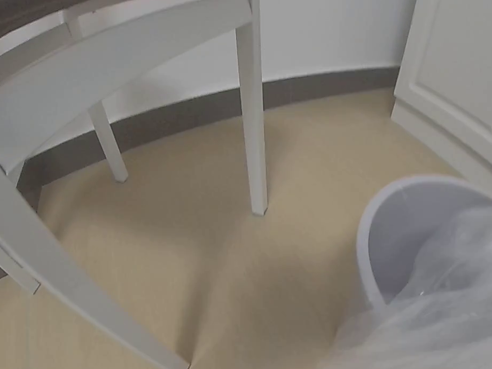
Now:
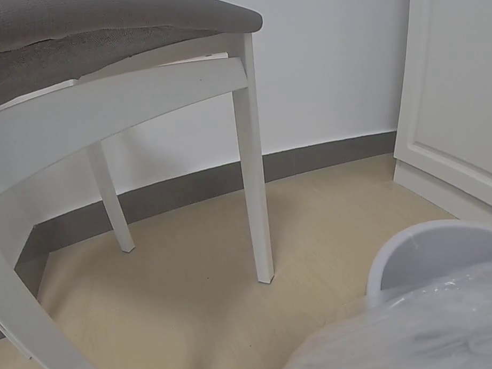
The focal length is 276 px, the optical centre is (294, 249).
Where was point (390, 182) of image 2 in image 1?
[387, 120]
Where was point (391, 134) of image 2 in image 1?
[394, 70]
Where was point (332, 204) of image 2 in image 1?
[328, 137]
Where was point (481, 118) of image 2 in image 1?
[488, 71]
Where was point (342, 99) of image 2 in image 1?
[347, 29]
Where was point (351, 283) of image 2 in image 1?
[341, 219]
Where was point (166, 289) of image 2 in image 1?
[163, 218]
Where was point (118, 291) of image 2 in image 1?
[115, 221]
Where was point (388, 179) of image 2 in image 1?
[386, 116]
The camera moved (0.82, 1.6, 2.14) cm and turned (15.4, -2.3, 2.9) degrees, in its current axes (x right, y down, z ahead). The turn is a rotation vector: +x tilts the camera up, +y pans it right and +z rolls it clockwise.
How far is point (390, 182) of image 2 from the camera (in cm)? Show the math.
Match in image 1: (387, 120)
Lens distortion: too large to triangulate
Depth by eye: about 87.2 cm
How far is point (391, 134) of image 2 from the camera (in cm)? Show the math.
Match in image 1: (394, 70)
Lens distortion: too large to triangulate
Depth by eye: about 103.3 cm
